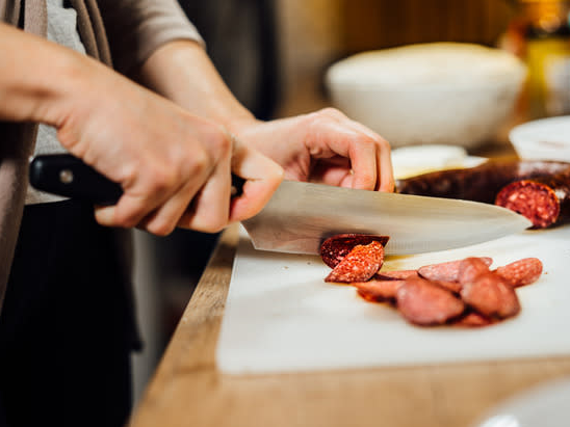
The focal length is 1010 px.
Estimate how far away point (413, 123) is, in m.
1.023
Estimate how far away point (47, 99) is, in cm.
55.2
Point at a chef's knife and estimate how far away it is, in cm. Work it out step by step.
Pixel: (330, 213)
Opposite edges: (30, 180), (529, 225)
Size in pixels = sqrt((529 - 30)^2 + (225 - 180)^2) = 501 px
True size: about 34.4 cm
Distance from the camera = focal length * true size / size in pixels = 1010 * 34.4 / 501 = 69.3 cm
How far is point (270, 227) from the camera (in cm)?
68.9
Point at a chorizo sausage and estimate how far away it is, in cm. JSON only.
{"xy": [527, 189], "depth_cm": 74.1}
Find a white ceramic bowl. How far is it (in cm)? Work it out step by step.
Pixel: (428, 92)
Opposite edges: (328, 88), (519, 92)
Size in pixels = sqrt((519 - 328)^2 + (92 - 88)^2) = 191 px
True size: about 19.5 cm
Distance from the camera = focal length * true size / size in pixels = 1010 * 19.5 / 191 = 103.1 cm
